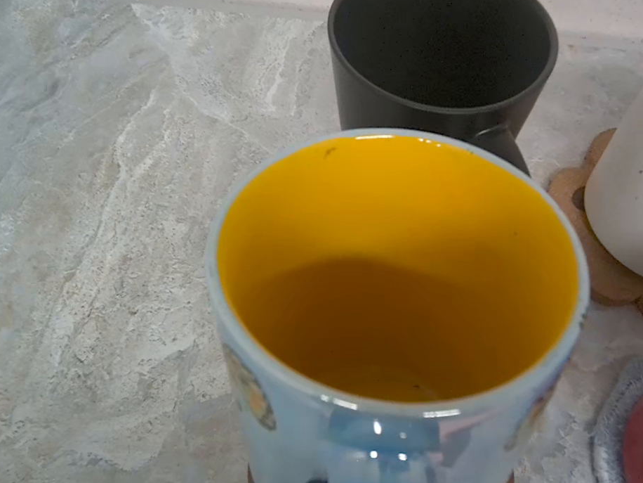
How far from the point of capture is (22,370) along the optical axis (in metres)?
0.237

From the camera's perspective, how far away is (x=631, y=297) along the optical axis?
228 millimetres

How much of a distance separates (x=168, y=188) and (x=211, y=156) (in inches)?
1.25

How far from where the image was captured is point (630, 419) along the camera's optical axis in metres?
0.192

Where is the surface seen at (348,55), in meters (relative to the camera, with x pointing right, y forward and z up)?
(0.012, 0.201, 0.074)

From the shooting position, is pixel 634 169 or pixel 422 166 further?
pixel 634 169

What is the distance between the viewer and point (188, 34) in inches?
14.24

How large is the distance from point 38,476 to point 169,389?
0.192 feet

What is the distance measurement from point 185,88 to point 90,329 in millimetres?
163

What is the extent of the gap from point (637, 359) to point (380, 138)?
0.629ft

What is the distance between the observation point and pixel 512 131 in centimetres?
17.2

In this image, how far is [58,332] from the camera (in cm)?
24.6

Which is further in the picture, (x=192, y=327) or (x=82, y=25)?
(x=82, y=25)

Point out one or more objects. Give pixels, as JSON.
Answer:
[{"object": "light blue cup", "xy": [396, 299]}]

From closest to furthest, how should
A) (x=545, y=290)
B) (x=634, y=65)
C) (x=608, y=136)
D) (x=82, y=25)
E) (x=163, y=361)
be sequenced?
(x=545, y=290) < (x=163, y=361) < (x=608, y=136) < (x=634, y=65) < (x=82, y=25)

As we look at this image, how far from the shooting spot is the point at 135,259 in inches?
10.40

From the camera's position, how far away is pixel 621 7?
1.144 feet

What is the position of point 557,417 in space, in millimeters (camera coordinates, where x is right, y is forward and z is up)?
(109, 209, -76)
